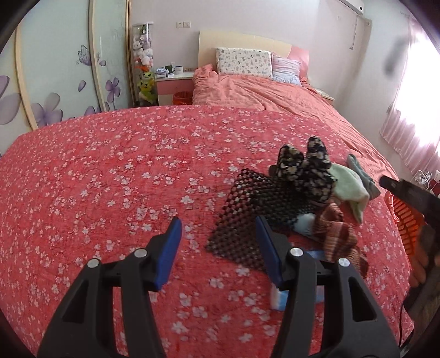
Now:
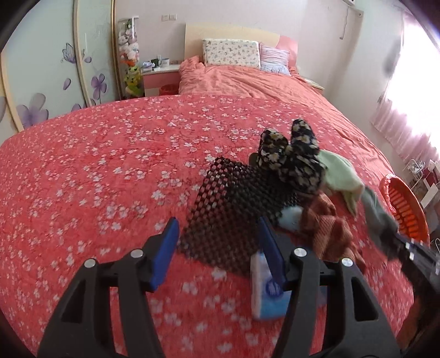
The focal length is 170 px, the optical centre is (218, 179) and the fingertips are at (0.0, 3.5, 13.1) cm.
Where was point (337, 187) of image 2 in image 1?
[345, 197]
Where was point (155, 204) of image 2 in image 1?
[184, 208]
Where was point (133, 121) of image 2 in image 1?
[157, 129]
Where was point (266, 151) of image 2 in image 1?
[285, 164]
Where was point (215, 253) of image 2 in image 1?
[239, 252]
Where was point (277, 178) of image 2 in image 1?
[294, 188]
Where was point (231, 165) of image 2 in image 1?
[255, 175]
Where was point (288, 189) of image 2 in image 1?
[303, 198]
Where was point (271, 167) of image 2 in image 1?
[289, 178]
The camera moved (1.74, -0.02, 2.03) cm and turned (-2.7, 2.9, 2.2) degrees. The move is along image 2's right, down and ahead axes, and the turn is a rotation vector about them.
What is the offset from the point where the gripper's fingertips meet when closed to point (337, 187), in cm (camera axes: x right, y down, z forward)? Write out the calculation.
In image 1: (345, 197)
Lens distortion: too large to triangulate
Depth ≈ 16.8 cm
Right of the camera ≈ 14.3 cm
Down from the camera ≈ 0.9 cm
From the fingertips = (right, down, depth) - fingertips = (14.3, 0.9, 16.8) - (0.0, 3.5, 13.1) = (14.3, -2.6, 3.7) cm
If I closed now, would that point be between the fingertips? no
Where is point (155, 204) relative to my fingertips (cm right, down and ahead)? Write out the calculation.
In image 1: (184, 208)
Lens distortion: too large to triangulate
Depth ≈ 15.6 cm
Right of the camera ≈ -6.1 cm
Down from the camera ≈ 2.4 cm
From the fingertips = (right, down, depth) - fingertips = (-6.1, 2.4, 15.6) - (0.0, 3.5, 13.1) = (-6.1, -1.1, 2.5) cm
If I closed now, would that point be between the fingertips? no
